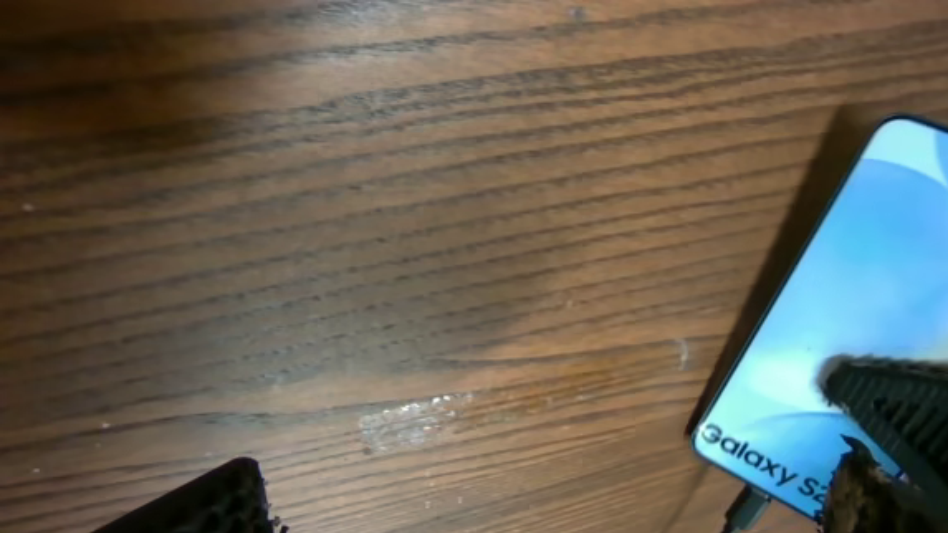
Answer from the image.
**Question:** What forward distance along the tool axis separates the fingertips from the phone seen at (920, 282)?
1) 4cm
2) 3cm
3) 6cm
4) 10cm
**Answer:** 4

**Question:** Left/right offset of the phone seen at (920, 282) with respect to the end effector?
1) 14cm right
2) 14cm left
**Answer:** 1

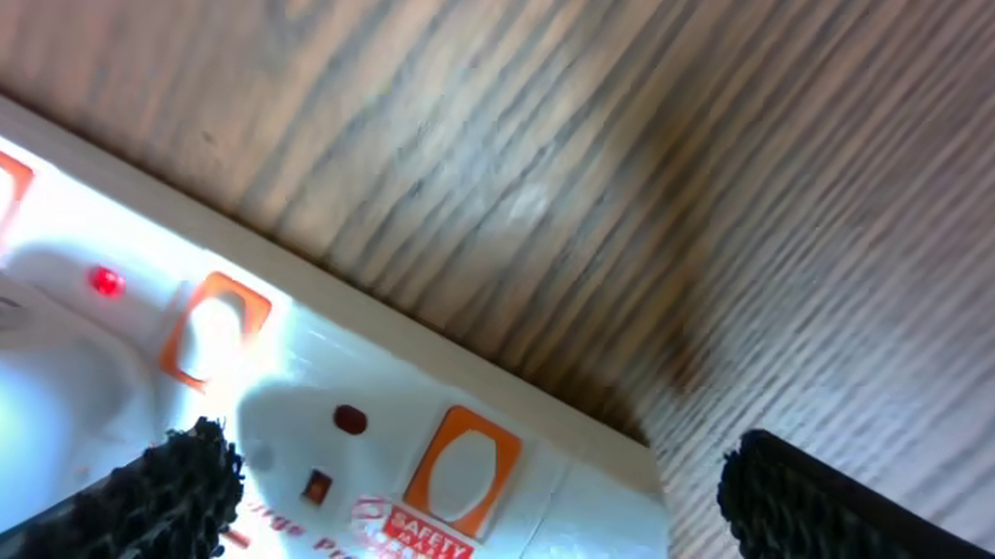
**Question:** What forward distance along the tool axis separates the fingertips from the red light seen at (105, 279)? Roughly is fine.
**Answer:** 2cm.

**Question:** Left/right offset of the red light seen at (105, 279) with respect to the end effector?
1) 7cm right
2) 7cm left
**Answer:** 2

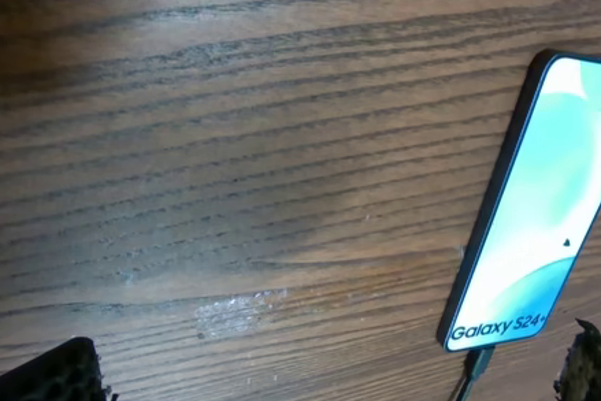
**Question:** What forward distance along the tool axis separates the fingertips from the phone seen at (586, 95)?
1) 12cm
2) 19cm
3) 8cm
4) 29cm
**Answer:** 1

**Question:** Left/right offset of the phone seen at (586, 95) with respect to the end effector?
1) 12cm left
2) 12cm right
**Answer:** 2

